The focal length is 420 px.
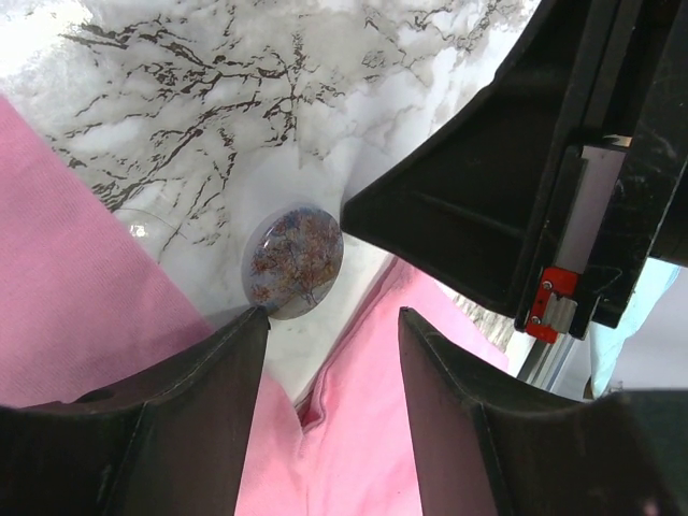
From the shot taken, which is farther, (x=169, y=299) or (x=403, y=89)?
(x=403, y=89)

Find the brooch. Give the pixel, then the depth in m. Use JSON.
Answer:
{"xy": [292, 261], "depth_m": 0.153}

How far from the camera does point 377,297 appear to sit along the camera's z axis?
19.7cm

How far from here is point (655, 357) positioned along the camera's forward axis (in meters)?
0.546

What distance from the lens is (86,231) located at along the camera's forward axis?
4.14 inches

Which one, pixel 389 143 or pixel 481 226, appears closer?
pixel 481 226

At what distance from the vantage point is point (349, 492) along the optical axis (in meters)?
0.212

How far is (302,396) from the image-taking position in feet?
0.582

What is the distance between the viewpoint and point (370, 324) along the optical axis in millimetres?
195

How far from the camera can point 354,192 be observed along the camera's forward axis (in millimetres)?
177

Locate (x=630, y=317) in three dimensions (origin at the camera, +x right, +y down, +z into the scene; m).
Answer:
(0.259, 0.050, 0.381)

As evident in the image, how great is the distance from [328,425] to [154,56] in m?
0.153

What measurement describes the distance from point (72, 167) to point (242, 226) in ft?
0.169

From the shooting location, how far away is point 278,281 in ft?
0.495

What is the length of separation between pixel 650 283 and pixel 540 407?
44.8 centimetres

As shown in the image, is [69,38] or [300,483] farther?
[300,483]

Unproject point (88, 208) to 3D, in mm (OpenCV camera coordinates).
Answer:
(-65, -14, 105)

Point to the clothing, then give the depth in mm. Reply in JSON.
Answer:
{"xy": [65, 280], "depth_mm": 104}

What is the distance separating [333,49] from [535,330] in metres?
0.119
